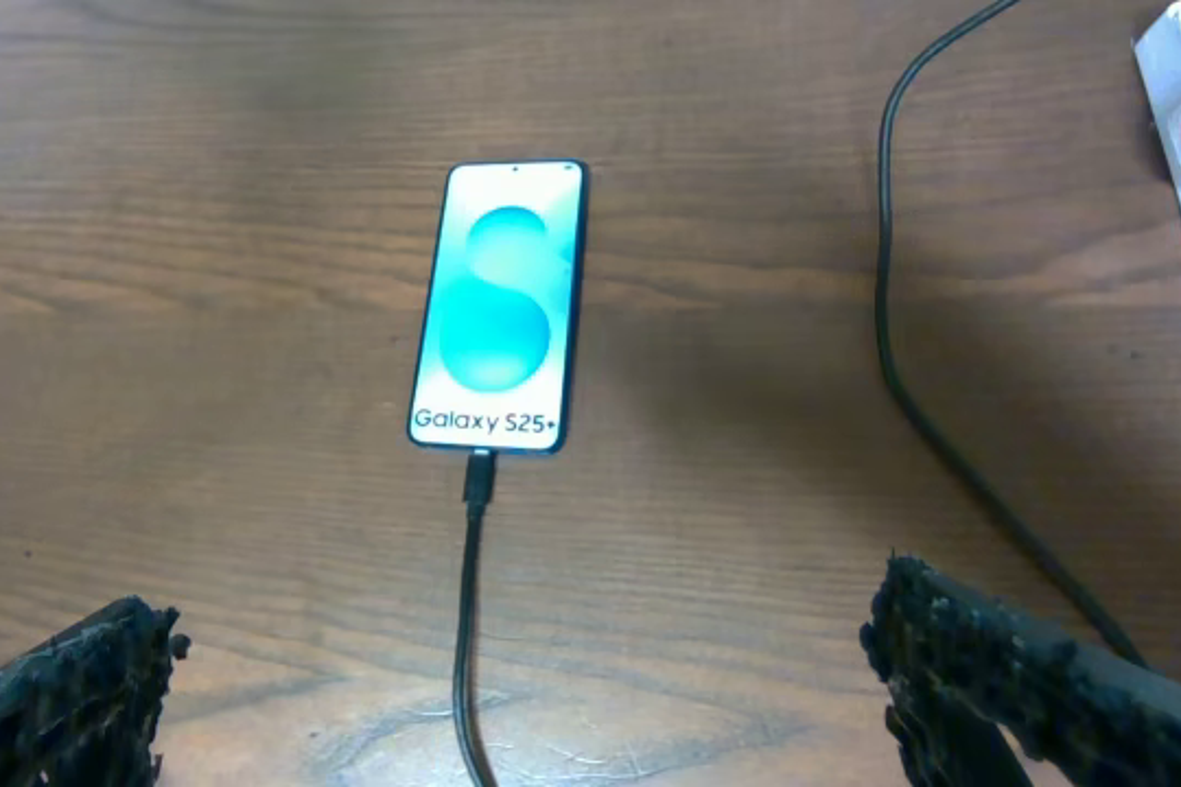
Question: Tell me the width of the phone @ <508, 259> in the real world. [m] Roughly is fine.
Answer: 0.07 metres

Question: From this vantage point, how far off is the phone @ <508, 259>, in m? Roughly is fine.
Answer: 0.36 metres

